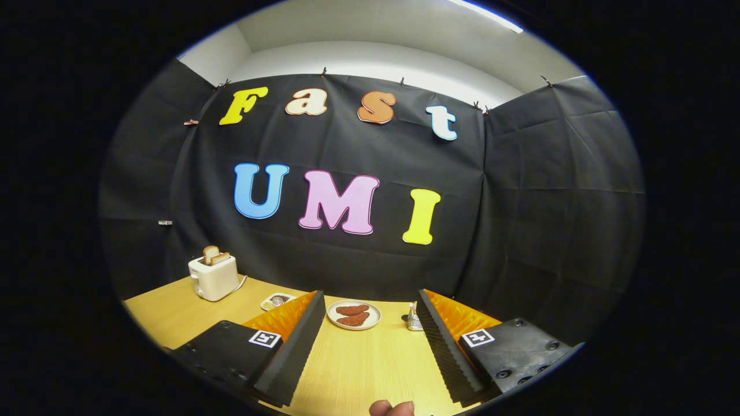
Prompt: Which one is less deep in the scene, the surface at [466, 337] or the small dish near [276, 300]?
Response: The surface at [466, 337], I think.

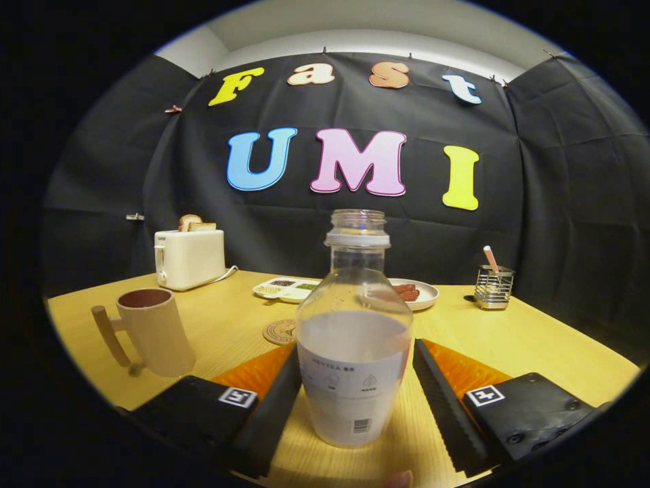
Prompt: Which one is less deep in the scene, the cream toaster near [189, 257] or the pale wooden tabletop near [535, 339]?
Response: The pale wooden tabletop, I think.

